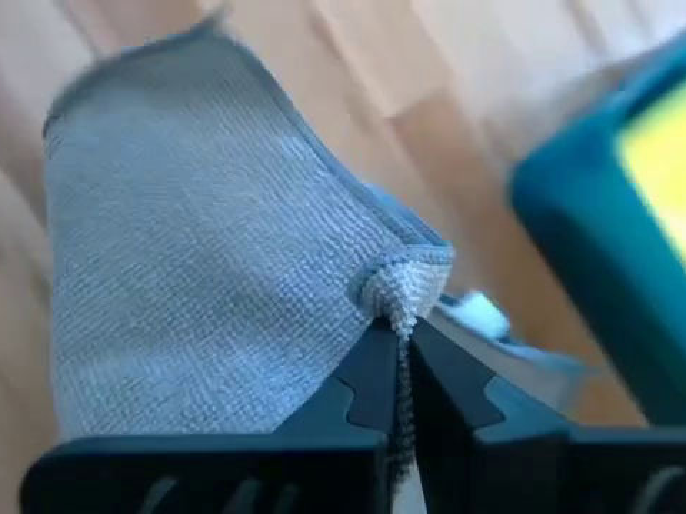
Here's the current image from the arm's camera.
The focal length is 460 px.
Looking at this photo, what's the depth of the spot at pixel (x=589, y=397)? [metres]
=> 0.221 m
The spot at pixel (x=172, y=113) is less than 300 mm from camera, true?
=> yes
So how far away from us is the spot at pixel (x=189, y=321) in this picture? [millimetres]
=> 134 mm
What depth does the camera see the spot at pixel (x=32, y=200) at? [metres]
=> 0.156 m
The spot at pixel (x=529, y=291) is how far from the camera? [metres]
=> 0.218 m
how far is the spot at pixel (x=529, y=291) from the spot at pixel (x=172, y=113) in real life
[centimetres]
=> 17.1 cm
